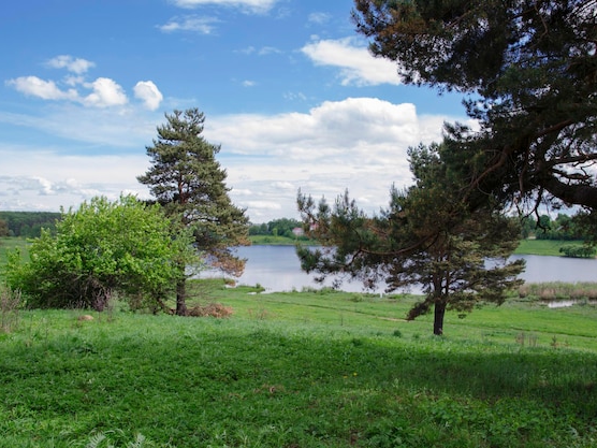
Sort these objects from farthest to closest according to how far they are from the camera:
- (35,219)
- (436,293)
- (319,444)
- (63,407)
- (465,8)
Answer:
(35,219), (436,293), (465,8), (63,407), (319,444)

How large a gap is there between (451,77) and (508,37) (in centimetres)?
97

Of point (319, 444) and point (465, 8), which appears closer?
point (319, 444)

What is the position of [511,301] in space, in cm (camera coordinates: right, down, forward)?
(2064, 749, 4350)

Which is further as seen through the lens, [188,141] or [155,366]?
[188,141]

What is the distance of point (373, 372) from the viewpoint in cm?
694

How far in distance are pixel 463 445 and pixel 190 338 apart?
5648mm

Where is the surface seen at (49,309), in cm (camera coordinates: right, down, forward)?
(-699, 242, 1293)

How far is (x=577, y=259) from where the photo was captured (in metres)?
73.2

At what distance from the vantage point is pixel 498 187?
7357mm

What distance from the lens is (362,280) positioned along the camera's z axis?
28.0ft

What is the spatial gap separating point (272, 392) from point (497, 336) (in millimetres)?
18829

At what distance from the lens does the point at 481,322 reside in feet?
104

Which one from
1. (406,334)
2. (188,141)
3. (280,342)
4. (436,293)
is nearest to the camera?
(280,342)

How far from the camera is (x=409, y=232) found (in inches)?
301

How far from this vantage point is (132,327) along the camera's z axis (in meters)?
10.1

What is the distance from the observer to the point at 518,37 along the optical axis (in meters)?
6.64

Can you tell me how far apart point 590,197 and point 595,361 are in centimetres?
362

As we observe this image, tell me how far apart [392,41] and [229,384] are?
564cm

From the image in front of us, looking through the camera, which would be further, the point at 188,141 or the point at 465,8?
the point at 188,141

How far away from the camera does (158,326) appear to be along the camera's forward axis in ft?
34.8

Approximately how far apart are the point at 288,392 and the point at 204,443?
71.1 inches

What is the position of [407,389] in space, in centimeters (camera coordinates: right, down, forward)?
(139, 211, 575)
